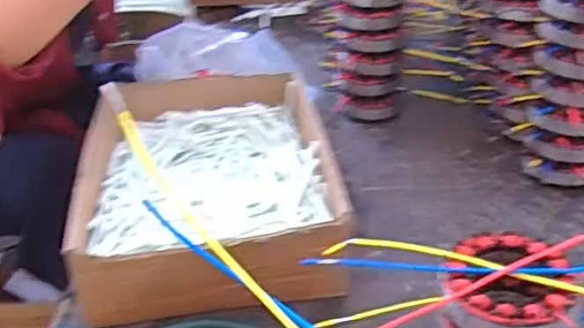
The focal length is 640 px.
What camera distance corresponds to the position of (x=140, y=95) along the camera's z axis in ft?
3.86

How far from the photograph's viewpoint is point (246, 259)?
553 mm

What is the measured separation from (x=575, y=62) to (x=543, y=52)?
0.164 feet

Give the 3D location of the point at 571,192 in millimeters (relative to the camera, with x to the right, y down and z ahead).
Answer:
(305, 29, 704)

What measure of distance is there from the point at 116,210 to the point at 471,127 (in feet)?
1.56

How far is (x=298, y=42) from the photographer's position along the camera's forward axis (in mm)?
1106

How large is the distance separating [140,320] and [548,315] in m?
0.34

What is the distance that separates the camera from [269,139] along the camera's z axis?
773 millimetres

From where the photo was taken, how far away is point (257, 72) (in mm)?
818

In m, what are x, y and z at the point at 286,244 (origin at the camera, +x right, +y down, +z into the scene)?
(-0.004, 0.067, 0.560)

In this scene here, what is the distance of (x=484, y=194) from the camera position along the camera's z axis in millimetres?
731

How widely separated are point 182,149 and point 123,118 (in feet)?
1.62

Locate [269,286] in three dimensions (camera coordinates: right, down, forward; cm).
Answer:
(-1.9, 10.3, 57.0)

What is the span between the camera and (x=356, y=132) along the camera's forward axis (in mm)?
821

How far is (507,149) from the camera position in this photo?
0.79 metres

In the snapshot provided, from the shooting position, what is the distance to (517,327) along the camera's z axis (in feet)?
1.34
